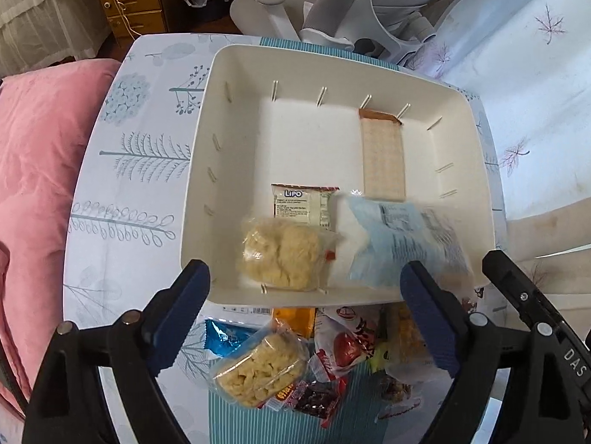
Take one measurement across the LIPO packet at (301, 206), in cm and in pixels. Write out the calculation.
Actual span ~ 5.9 cm
Edge pixels: (273, 205), (328, 208)
Span in the image = sqrt((328 - 273)**2 + (208 - 205)**2) = 55 px
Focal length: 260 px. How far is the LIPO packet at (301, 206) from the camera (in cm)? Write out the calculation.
Depth = focal length * actual span / span in the image = 260 * 5.9 / 55 = 27.9 cm
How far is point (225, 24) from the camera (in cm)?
113.8
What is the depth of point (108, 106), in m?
0.283
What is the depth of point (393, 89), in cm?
30.0
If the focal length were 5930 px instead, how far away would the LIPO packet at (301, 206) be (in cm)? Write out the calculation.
Depth = focal length * actual span / span in the image = 5930 * 5.9 / 55 = 636.1 cm
